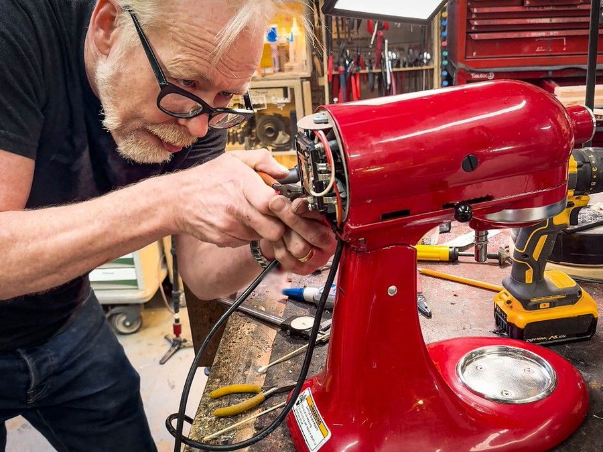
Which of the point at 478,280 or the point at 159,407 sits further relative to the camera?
the point at 159,407

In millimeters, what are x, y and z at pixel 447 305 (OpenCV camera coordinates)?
(309, 169, 1217)

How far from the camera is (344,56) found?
107 inches

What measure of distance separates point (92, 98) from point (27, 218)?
307 millimetres

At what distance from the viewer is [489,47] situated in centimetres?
239

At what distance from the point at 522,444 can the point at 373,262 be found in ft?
1.13

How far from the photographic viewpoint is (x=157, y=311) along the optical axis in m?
3.15

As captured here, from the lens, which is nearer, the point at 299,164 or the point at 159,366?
the point at 299,164

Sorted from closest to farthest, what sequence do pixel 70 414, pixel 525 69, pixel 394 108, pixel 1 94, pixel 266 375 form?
pixel 394 108 → pixel 1 94 → pixel 266 375 → pixel 70 414 → pixel 525 69

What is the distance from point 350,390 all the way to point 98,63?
2.21 feet

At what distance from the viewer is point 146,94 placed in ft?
3.23

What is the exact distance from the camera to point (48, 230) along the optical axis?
0.83 meters

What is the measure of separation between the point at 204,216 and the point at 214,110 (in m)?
0.29

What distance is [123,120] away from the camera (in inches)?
40.6

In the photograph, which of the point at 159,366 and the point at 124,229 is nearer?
the point at 124,229

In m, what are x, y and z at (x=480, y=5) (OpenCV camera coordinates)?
(0.73, -0.90, 2.35)

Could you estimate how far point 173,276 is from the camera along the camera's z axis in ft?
9.20

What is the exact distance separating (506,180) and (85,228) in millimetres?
581

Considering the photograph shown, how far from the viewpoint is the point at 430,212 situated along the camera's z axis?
0.75 m

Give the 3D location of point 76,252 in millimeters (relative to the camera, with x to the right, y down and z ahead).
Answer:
(-319, 38, 837)

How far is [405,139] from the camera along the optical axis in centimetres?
70

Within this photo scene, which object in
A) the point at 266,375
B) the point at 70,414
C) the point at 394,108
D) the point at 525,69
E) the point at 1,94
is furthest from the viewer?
the point at 525,69

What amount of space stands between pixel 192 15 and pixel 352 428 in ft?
2.15
